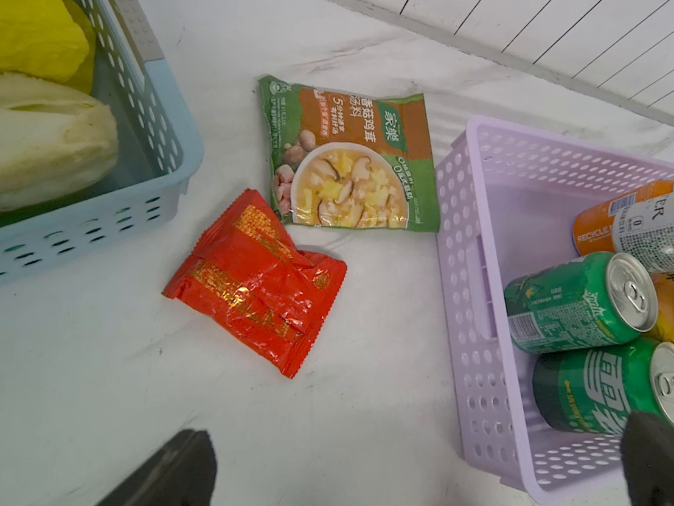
**Question:** How far away does point column 557, row 253 sit from the point where this was shot, in cm?
**Answer:** 41.3 centimetres.

**Question:** State how much farther from the camera point column 405, row 263 is than point column 169, row 412. Use cm.
**Answer:** 7.9 centimetres.

**Question:** Checking: how far is point column 646, row 283 from point column 497, row 470, in cm?
**Answer:** 16.6 centimetres.

